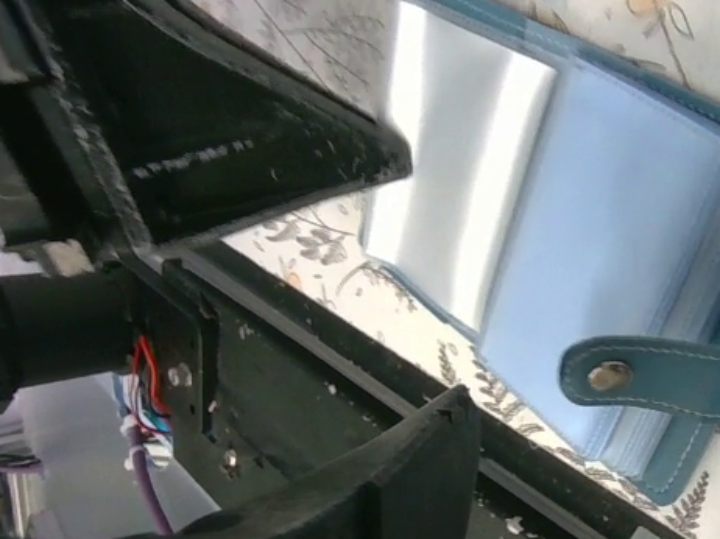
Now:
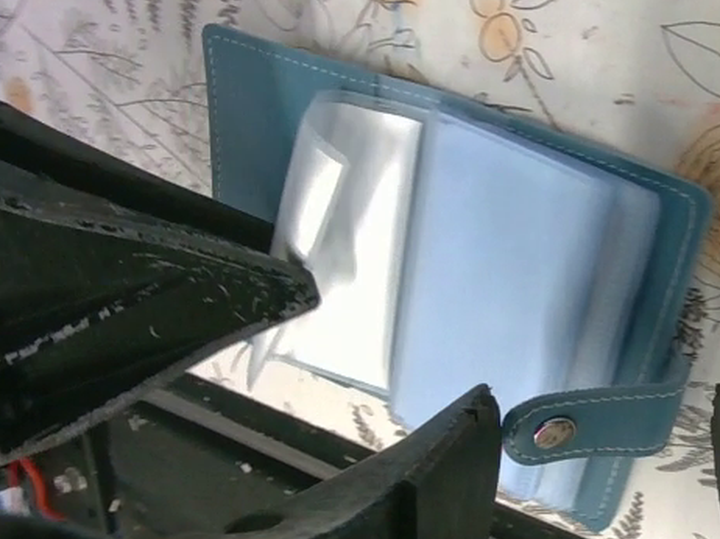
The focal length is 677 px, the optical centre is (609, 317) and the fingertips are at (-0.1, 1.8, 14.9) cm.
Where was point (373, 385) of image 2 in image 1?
[464, 324]
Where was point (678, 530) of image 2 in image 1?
out of view
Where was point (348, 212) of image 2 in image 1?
[473, 146]
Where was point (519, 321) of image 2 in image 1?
[619, 273]
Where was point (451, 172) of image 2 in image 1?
[577, 119]
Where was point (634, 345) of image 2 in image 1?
out of view
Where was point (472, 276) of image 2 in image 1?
[578, 222]
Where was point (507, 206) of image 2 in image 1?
[625, 155]
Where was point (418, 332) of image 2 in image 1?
[517, 273]
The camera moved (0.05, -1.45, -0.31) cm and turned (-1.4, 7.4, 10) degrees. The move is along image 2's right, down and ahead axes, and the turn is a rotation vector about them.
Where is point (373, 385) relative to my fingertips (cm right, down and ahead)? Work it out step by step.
Match in image 1: (464, 324)
Lens distortion: small
Without the rotation = (464, 324) rotated by (1.4, -7.4, -10) degrees = (372, 341)
Shift in y = 341 - 385 = -44 px
Pixels from centre = 341 - 317 = 24 px
Depth = (focal length · move down - pixels from centre · move ahead) / shift = (677 · (-1.45) - 24 · (-0.31)) / (-44) = (-981.65 - (-7.44)) / (-44) = -974.21 / (-44) = 22.1 cm
Right of the camera = (x - centre x) · depth / focal length = (373 - 609) · 22.1 / 677 = -7.7 cm
Down from the camera = (y - centre y) · depth / focal length = (385 - 317) · 22.1 / 677 = 2.2 cm
Offset = (right, down, depth) - fingertips = (-7.7, 2.2, 22.1) - (-0.1, 1.8, 14.9) = (-7.6, 0.4, 7.2) cm
Between the fingers? no
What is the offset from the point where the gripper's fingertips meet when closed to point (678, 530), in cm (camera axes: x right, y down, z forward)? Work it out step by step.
Match in image 1: out of view, so can't triangulate
Estimated depth ≈ 18.9 cm
Right of the camera = (x - centre x) · depth / focal length = (678 - 609) · 18.9 / 677 = 1.9 cm
Down from the camera = (y - centre y) · depth / focal length = (530 - 317) · 18.9 / 677 = 5.9 cm
Offset = (right, down, depth) - fingertips = (1.9, 5.9, 18.9) - (-0.1, 1.8, 14.9) = (2.0, 4.1, 4.0) cm
Between the fingers? no
